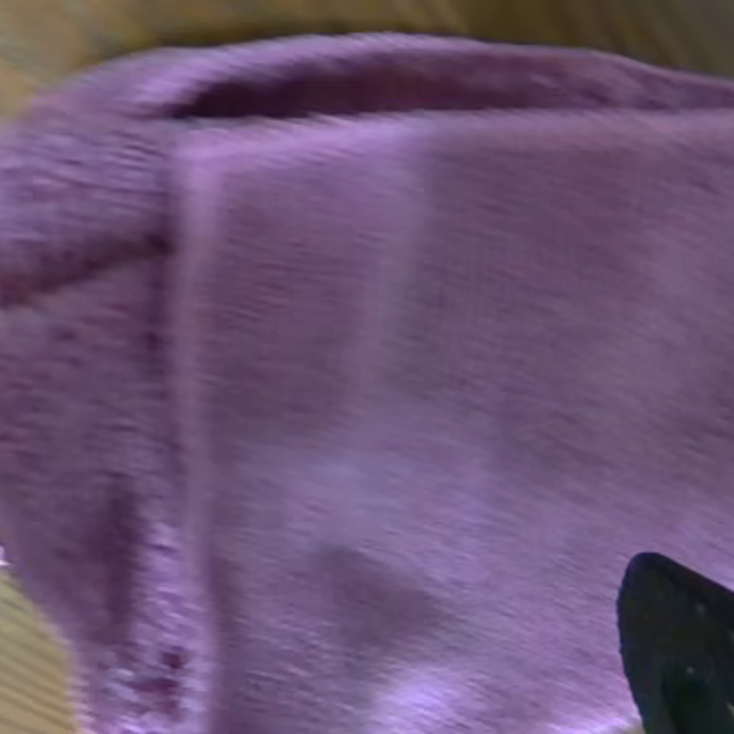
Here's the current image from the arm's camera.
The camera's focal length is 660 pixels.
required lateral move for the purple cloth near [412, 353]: Right
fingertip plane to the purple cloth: 5.1 centimetres
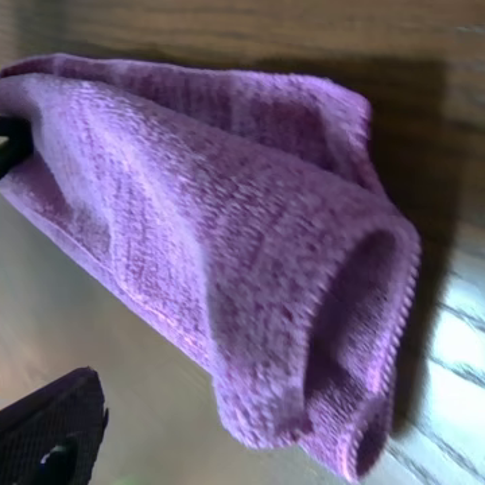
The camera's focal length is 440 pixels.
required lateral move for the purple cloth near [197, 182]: Left
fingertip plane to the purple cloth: 3.2 centimetres
